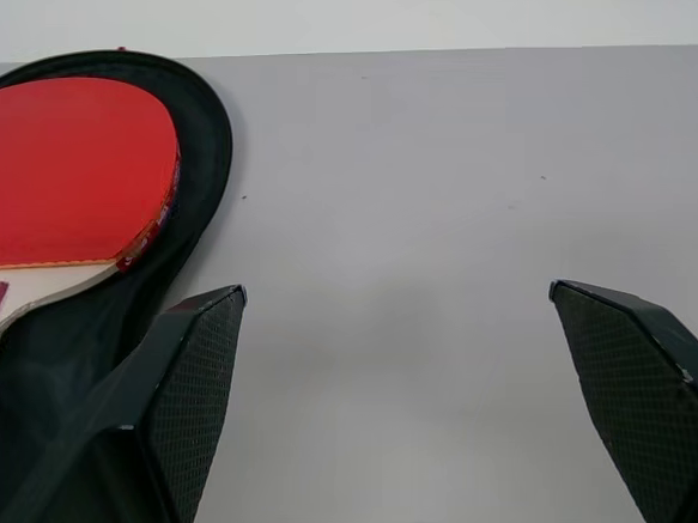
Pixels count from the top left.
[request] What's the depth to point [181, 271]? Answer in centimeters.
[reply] 22.0 centimeters.
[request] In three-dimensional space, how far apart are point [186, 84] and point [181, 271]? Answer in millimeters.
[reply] 128 millimeters.
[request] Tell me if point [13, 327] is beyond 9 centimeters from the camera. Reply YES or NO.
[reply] YES.
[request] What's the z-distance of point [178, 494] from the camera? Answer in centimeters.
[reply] 6.7 centimeters.
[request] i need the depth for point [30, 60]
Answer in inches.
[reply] 12.8 inches.
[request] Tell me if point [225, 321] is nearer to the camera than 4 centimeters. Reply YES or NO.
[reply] NO.
